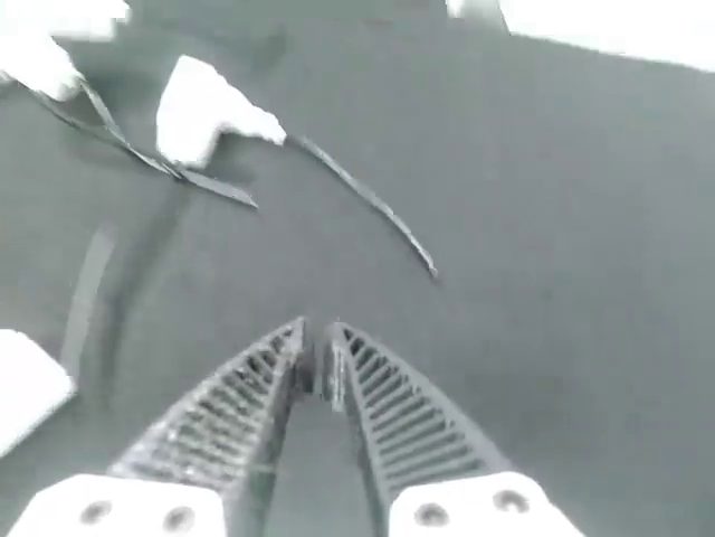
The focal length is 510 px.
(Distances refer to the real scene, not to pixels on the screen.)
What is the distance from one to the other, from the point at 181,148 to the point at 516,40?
0.855 feet

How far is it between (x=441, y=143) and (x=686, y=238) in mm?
154

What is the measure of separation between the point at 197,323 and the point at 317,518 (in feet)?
0.320

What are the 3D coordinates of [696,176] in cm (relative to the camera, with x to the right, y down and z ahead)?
(22.3, -5.6, 32.8)

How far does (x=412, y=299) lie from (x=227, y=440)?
0.581 feet

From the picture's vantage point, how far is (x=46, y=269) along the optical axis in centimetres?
23.5

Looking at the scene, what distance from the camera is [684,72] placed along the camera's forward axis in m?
0.388

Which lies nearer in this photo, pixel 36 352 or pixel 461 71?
pixel 36 352

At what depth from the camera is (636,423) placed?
238 millimetres

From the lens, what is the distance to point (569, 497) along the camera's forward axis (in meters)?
0.218

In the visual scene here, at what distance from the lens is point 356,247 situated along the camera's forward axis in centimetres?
26.4

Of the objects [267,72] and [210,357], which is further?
[267,72]

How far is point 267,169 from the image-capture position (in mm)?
283

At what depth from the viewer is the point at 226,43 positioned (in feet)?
1.089

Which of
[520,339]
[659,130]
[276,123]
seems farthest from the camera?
[659,130]

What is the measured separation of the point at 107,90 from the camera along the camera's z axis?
29.7 centimetres

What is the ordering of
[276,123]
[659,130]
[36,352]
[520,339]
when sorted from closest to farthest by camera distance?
[36,352] < [520,339] < [276,123] < [659,130]

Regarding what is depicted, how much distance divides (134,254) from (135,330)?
40 mm

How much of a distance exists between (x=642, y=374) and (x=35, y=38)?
13.91 inches

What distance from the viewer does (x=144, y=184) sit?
0.874ft

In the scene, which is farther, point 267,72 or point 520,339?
point 267,72

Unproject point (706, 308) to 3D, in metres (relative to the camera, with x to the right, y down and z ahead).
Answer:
(0.193, 0.025, 0.276)

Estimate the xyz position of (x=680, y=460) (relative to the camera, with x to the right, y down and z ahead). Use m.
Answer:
(0.151, 0.090, 0.231)
